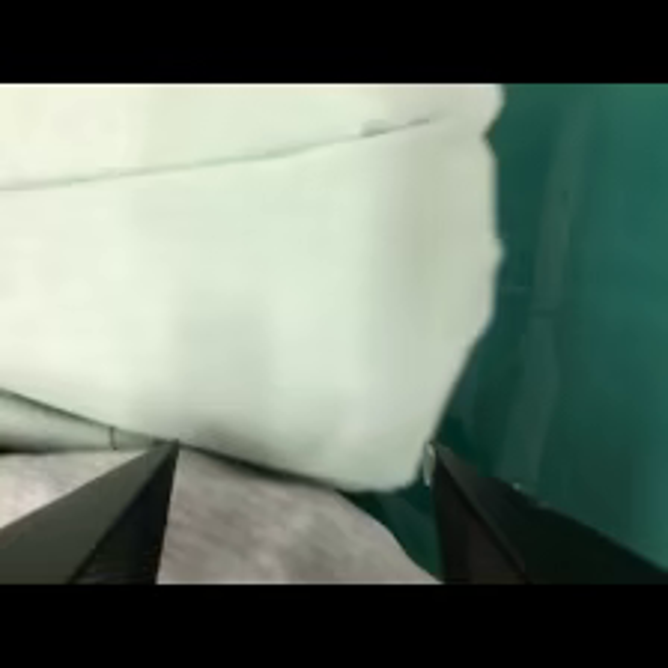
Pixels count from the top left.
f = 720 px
> Find the distance between the surface at <562, 272> and the camera.
A: 72 centimeters
B: 128 centimeters
C: 23 centimeters
D: 40 centimeters
C
> Checking: how far is the surface at <541, 335> from my camera right now?
A: 14 centimeters
B: 37 centimeters
C: 23 centimeters
D: 8 centimeters
C
> the camera and the surface at <636, 138> more than 16 centimeters apart?
A: Yes
B: No
A
> From this vantage point, how far off is the surface at <544, 308>?
A: 6 centimeters
B: 23 centimeters
C: 11 centimeters
B
> So how far away from us is the surface at <490, 368> in this picture?
A: 33 centimeters
B: 23 centimeters
C: 48 centimeters
B
